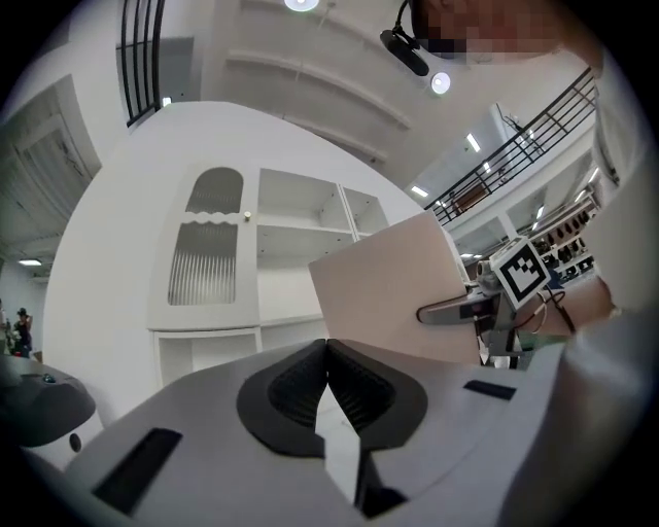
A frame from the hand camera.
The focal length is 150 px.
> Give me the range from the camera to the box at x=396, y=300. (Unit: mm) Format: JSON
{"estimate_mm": 222}
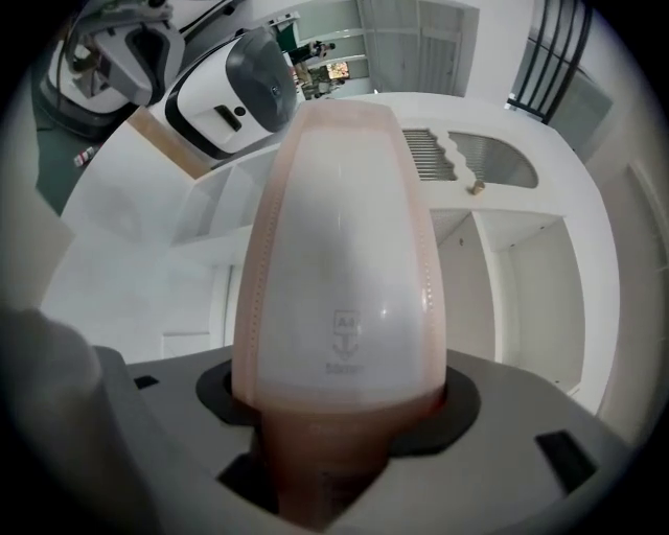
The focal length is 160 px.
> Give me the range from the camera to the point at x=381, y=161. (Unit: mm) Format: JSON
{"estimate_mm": 96}
